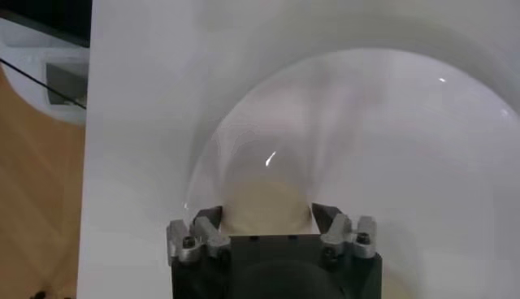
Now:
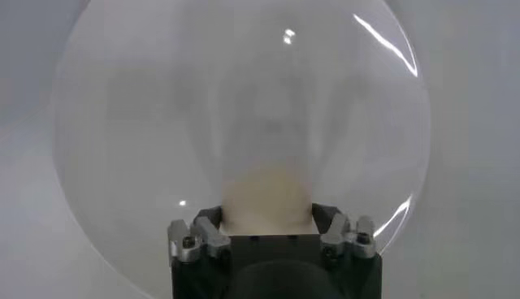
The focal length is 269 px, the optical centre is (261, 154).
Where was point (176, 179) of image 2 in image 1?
hidden
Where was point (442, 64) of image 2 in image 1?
out of view
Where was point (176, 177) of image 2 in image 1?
hidden
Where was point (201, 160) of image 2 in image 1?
hidden
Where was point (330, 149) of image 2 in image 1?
[438, 255]
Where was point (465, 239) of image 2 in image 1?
out of view
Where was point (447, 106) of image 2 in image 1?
out of view
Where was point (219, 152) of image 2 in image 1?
hidden
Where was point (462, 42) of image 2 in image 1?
out of view
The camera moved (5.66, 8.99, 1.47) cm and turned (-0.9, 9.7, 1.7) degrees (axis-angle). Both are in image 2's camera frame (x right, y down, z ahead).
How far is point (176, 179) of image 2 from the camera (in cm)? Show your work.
Match in image 1: hidden, so can't triangulate
Estimated depth ≈ 23.8 cm
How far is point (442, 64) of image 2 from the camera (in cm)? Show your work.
Match in image 1: out of view, so can't triangulate
Estimated depth ≈ 27.4 cm
